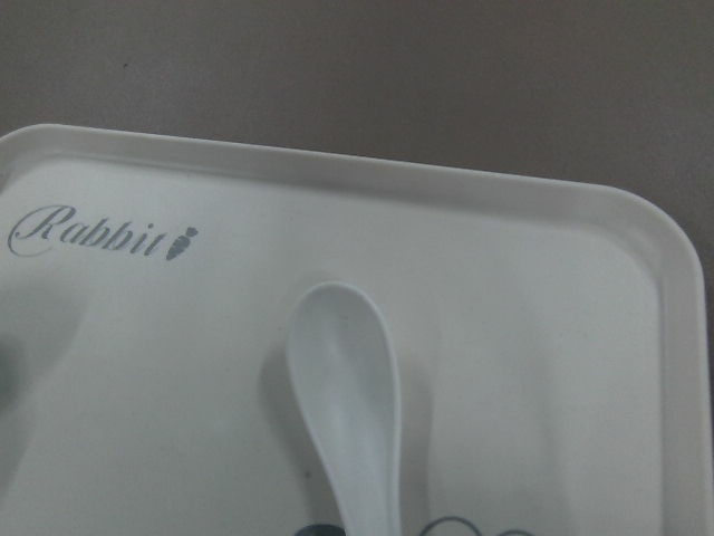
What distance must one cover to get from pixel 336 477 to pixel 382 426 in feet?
0.07

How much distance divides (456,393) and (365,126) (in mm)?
126

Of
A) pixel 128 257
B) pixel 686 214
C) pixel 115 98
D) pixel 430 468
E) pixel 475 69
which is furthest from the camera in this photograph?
pixel 115 98

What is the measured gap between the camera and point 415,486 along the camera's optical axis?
16.7cm

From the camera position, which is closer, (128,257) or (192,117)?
(128,257)

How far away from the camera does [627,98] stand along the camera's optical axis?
0.23 m

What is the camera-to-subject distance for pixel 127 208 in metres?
0.23

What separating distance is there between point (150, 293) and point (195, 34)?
0.497ft

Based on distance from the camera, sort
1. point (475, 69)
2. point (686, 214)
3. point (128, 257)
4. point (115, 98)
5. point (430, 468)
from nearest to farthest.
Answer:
point (430, 468) → point (686, 214) → point (128, 257) → point (475, 69) → point (115, 98)

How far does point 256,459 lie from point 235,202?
0.350ft

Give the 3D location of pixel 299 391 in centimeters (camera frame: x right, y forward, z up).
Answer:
(-2.0, 18.2, -4.2)

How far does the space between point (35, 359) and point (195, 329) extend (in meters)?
0.07

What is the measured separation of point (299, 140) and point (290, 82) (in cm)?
3.7

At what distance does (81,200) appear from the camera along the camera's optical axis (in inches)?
9.27

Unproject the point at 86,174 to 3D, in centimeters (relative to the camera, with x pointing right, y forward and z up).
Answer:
(-12.6, 24.2, 4.5)

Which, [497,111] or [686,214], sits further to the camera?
[497,111]

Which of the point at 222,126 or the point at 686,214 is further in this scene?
the point at 222,126

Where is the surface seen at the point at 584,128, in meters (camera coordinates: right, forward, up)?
(0.097, 0.221, 0.061)

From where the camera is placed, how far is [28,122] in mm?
264

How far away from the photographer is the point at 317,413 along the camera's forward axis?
17.7cm

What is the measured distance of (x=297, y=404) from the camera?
18.3 cm

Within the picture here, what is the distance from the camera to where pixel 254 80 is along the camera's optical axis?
0.26m

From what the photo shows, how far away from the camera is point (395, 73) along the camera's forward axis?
0.814 feet
